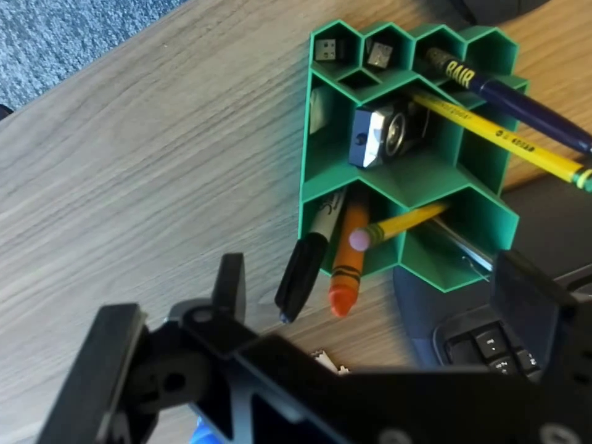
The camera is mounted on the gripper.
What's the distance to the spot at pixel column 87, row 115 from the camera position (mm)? That's 294 mm.
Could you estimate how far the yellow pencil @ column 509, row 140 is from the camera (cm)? Close to 19.1 cm.
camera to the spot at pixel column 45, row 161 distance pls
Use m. Approximately 0.309 m.
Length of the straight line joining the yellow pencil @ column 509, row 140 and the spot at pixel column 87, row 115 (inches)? Roughly 9.9 in.
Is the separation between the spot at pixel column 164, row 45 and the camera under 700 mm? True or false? true
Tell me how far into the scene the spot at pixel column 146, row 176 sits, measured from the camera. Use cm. Approximately 31.1 cm.
